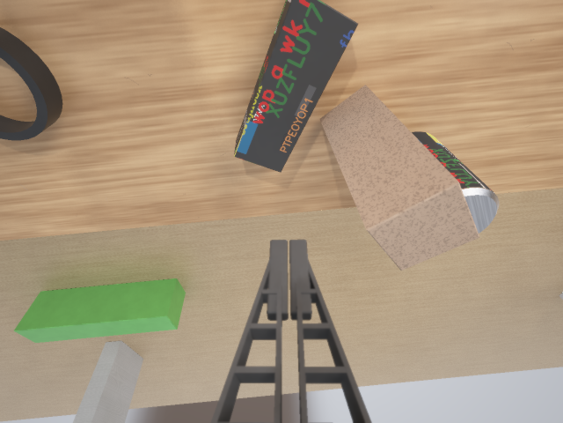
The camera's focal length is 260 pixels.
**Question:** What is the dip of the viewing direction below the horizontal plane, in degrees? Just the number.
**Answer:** 47

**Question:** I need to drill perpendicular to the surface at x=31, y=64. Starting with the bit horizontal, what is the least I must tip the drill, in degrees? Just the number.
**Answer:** 0

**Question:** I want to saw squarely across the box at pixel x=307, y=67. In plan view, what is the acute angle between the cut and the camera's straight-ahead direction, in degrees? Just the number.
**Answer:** 66

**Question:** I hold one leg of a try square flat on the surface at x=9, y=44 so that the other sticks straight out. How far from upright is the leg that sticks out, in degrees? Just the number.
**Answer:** 90

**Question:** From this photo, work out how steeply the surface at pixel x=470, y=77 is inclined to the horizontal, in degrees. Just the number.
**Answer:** 0

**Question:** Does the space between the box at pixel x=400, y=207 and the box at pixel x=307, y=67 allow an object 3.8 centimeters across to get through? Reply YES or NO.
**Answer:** NO

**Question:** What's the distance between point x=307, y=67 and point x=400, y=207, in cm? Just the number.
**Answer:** 13.4

